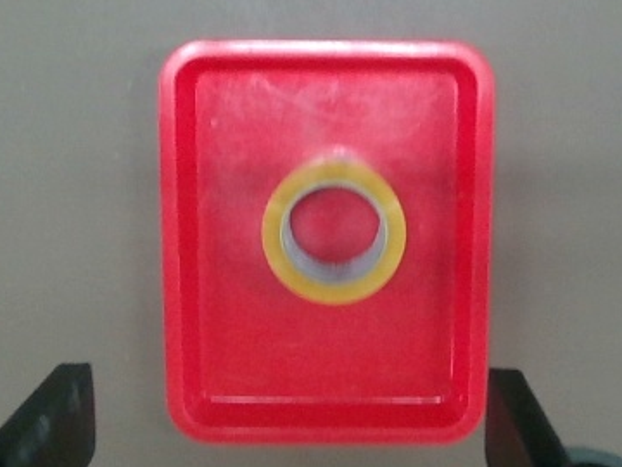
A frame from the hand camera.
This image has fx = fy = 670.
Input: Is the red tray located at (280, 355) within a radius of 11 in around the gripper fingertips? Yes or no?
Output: no
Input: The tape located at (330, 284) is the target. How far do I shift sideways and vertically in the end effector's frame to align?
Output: right: 0.2 in, then down: 3.6 in
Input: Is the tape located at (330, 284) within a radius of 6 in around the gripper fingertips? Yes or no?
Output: no
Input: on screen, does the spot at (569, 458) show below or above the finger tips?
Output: below
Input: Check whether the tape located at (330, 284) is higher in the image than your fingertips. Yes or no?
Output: yes
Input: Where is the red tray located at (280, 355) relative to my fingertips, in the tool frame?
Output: left: 1.5 in, then down: 6.8 in, then forward: 15.6 in
